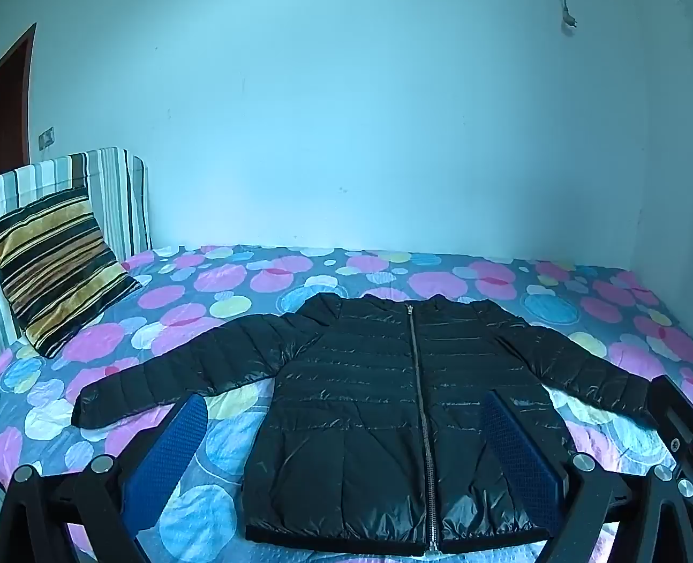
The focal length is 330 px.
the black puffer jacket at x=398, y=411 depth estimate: 41 centimetres
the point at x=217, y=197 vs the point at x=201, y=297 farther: the point at x=217, y=197
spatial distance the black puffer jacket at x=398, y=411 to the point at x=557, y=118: 101 centimetres
